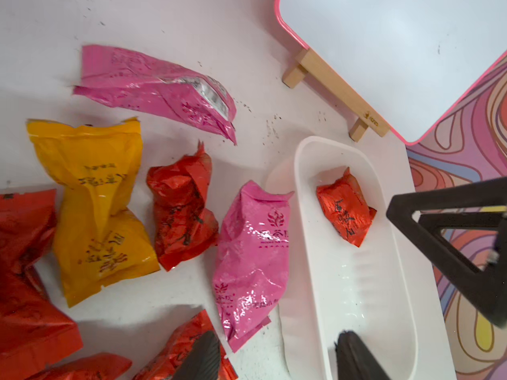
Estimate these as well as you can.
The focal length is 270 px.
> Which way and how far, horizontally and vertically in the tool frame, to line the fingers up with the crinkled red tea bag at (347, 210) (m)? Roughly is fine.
You'd move 0.09 metres right and 0.09 metres down.
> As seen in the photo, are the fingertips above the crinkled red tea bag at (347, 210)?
No.
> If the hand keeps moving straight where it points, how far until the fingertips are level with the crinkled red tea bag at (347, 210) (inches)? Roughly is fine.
9 inches or so.
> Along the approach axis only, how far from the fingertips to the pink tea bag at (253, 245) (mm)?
Something like 102 millimetres.
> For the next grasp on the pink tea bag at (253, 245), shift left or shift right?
Easy: left.
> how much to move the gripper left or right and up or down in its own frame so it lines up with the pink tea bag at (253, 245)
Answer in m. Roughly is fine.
Go 0.02 metres left and 0.04 metres down.
